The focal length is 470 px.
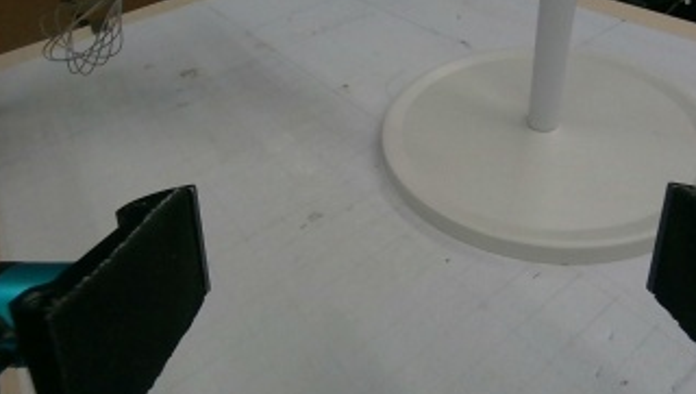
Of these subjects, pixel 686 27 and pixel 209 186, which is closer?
pixel 209 186

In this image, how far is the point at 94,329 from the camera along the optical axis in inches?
2.40

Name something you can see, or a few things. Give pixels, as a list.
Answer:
- whisk wires (83, 38)

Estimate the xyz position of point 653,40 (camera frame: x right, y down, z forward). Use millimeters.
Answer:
(255, -130, 373)

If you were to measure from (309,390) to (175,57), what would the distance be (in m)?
0.375

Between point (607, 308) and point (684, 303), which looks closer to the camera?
point (684, 303)

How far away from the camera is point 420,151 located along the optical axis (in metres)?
0.293

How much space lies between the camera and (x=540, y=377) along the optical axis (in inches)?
7.59

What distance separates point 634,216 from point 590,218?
0.071ft

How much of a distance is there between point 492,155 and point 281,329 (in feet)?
0.515

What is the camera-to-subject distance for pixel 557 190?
0.828ft

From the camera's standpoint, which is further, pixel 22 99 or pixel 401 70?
pixel 22 99

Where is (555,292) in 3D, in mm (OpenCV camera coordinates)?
(99, 45, 220)

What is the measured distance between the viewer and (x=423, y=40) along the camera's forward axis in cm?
42.5

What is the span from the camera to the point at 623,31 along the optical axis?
39.0 centimetres

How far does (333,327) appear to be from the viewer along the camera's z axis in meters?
0.225

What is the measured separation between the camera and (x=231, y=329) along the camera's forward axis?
0.233 m

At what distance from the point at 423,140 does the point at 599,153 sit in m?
0.105
